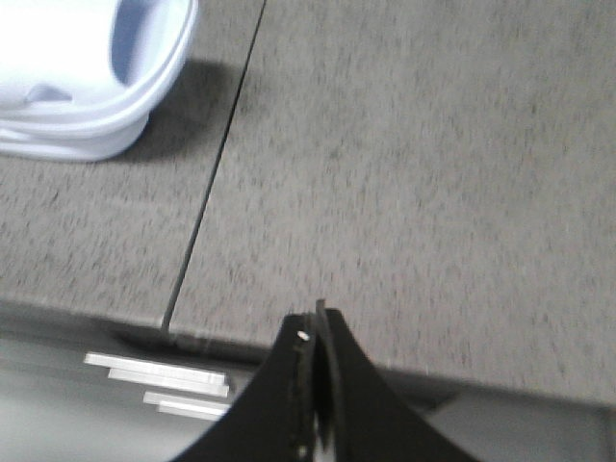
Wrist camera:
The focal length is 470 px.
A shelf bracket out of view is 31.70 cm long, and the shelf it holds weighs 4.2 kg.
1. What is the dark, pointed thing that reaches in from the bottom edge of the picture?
The gripper
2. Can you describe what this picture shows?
A dark gripper points toward a speckled grey-brown surface with a thin dark seam, with a curved white object in the upper left corner and a shiny grey area along the bottom.
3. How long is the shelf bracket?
31.70 cm
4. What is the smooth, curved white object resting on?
It is resting on a grey-brown speckled surface.
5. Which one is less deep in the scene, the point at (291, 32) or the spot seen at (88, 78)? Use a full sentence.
When the point at (291, 32) and the spot seen at (88, 78) are compared by distance to the camera, the closer is the spot seen at (88, 78).
